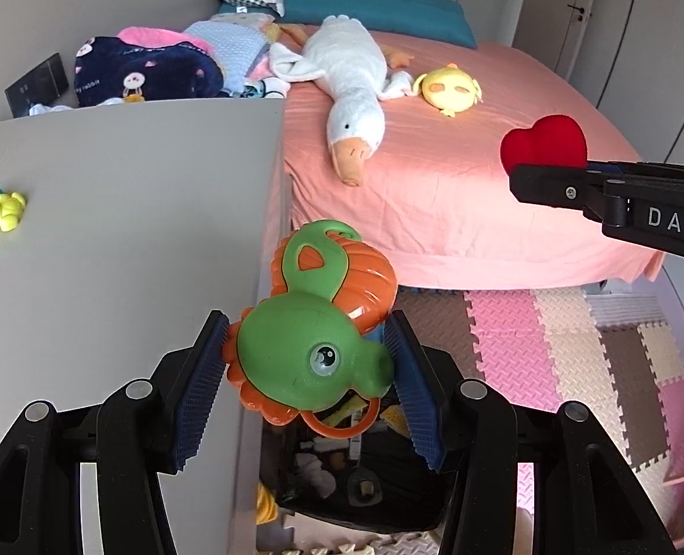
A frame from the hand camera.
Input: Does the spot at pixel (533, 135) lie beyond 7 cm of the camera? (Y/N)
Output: Y
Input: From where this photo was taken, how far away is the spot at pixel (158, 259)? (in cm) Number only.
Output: 22.8
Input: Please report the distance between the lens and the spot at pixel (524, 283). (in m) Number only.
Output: 1.130
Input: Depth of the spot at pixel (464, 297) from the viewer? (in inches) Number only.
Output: 45.6
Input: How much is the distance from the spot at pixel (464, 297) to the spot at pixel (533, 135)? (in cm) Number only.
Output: 106.9
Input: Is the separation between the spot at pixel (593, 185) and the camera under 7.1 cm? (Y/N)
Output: N
